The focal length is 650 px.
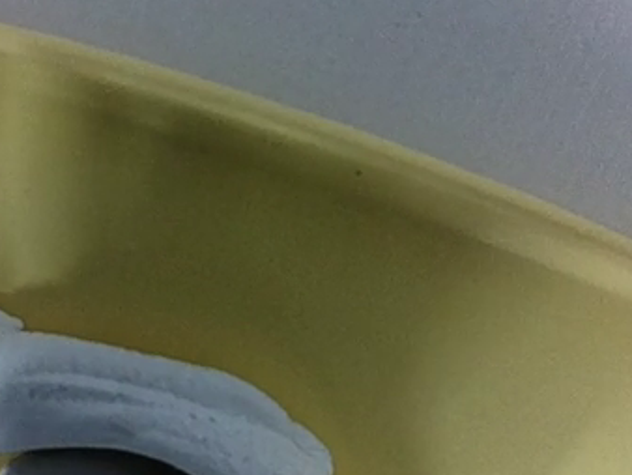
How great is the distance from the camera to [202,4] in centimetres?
8.2

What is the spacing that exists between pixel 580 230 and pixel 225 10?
0.059 metres

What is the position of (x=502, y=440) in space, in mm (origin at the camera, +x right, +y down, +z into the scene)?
(31, 33, 99)

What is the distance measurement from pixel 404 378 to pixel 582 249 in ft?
0.109

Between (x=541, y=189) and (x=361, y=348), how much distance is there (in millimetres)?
35

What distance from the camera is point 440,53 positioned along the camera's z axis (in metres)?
0.084

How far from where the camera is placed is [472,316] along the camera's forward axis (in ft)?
0.305

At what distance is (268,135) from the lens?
8.6 centimetres

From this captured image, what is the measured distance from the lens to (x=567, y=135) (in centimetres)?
8.6

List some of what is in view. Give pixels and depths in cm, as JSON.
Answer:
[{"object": "dough", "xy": [150, 403], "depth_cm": 8.8}]

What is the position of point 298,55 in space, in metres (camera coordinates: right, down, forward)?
(-0.002, -0.024, 0.084)

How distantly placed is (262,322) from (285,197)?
0.062 feet

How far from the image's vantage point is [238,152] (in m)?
0.087

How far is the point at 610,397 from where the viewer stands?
96 millimetres

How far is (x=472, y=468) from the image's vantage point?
0.100m
